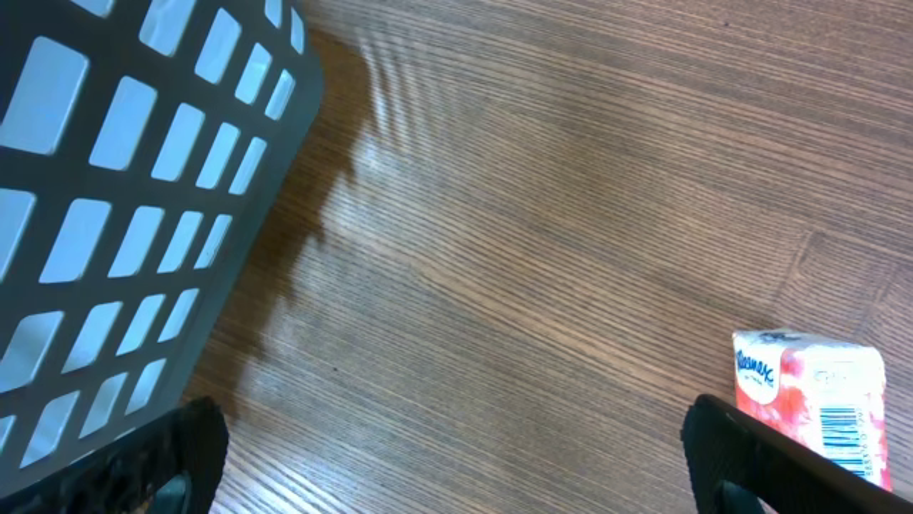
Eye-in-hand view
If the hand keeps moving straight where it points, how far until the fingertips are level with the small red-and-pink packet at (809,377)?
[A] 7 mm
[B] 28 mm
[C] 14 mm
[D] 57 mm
D
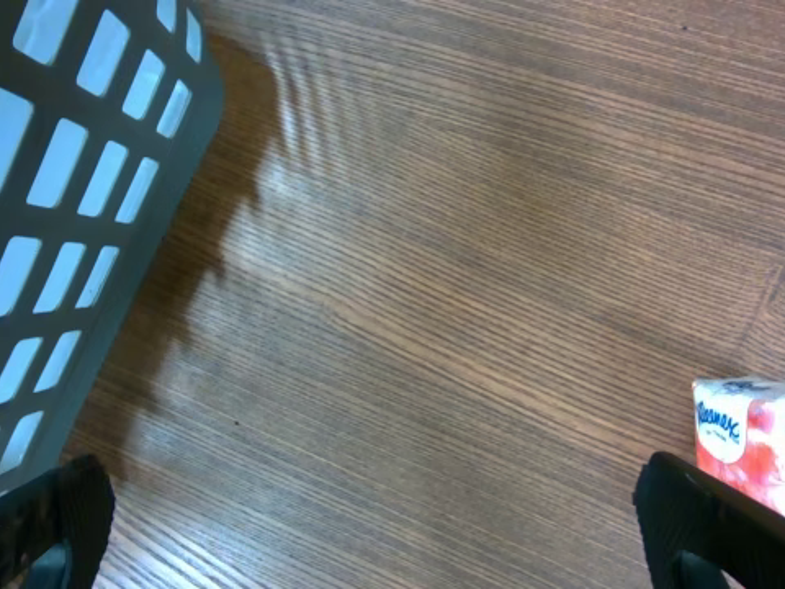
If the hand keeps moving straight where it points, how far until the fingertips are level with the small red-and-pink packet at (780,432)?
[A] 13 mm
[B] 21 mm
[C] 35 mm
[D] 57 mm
D
